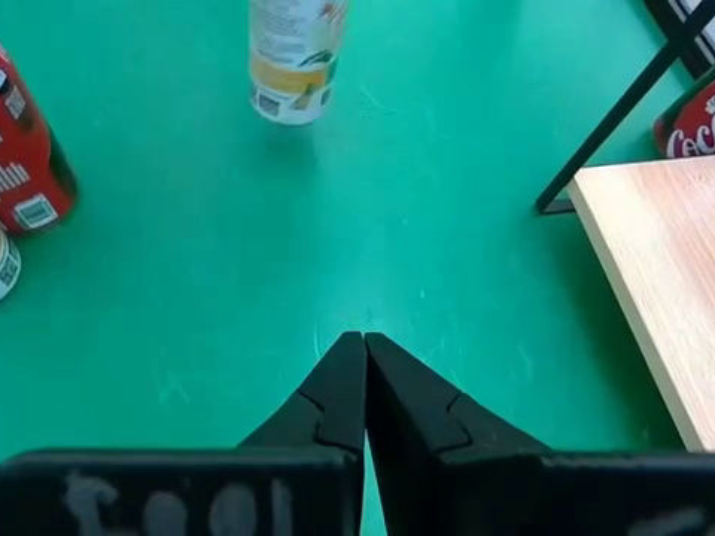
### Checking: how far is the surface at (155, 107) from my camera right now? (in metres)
0.366 metres

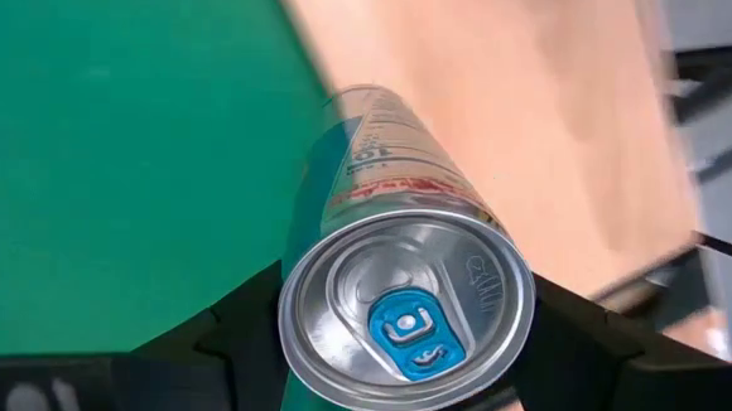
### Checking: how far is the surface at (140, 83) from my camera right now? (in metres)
0.240 metres

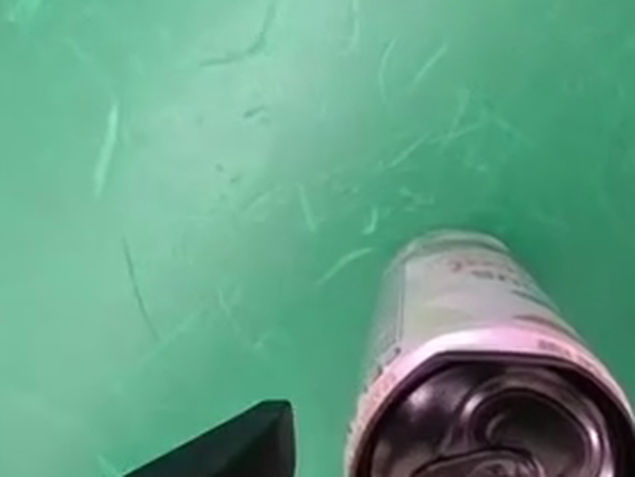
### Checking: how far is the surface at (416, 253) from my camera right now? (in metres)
0.274 metres

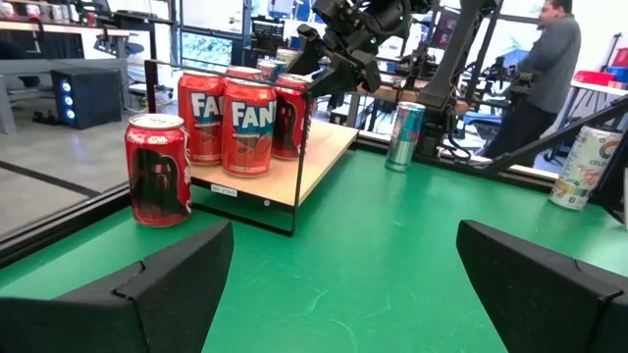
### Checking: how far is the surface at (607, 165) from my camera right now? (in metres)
0.661 metres

